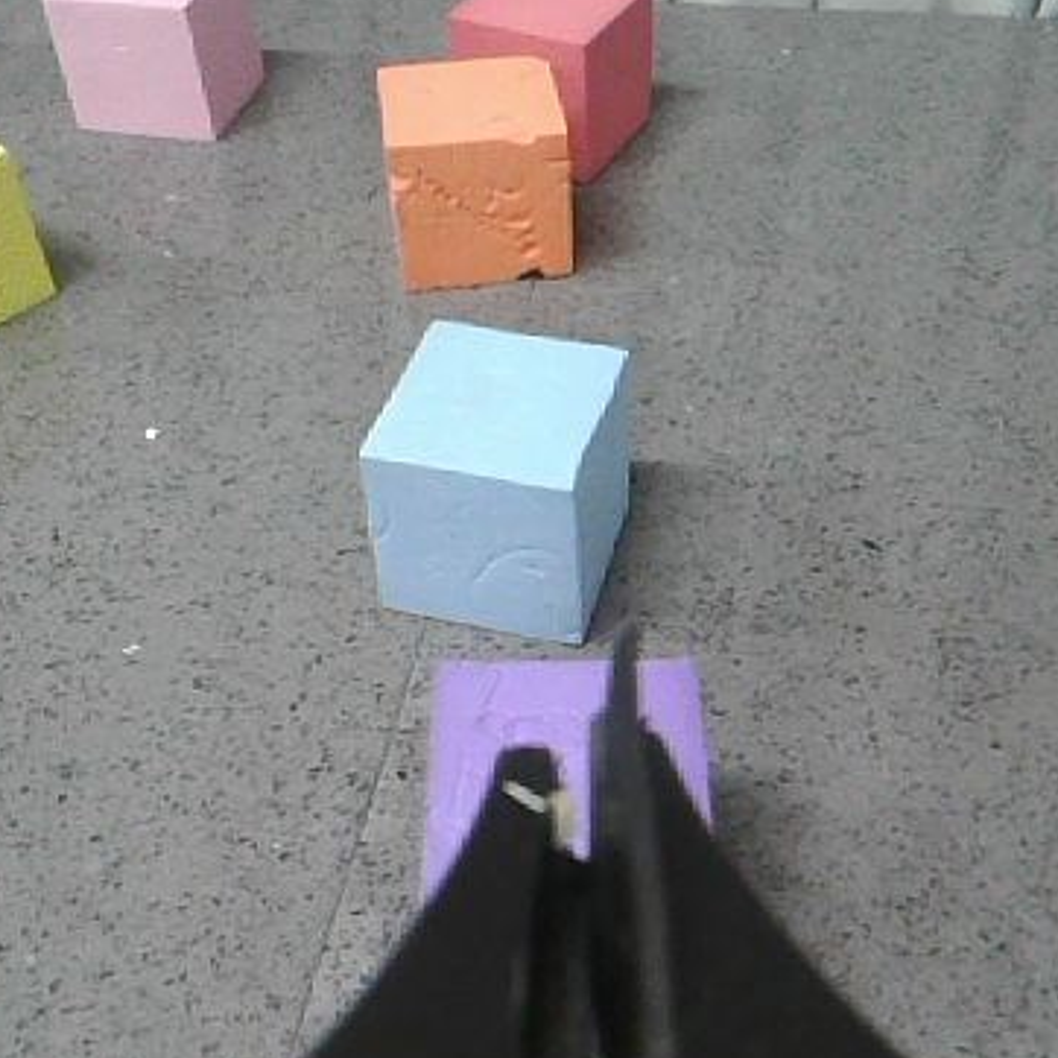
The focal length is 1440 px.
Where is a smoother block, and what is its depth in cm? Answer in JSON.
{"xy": [498, 445], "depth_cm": 37.4}
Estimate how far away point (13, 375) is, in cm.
49.8
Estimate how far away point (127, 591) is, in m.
0.420
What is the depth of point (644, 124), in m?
0.610
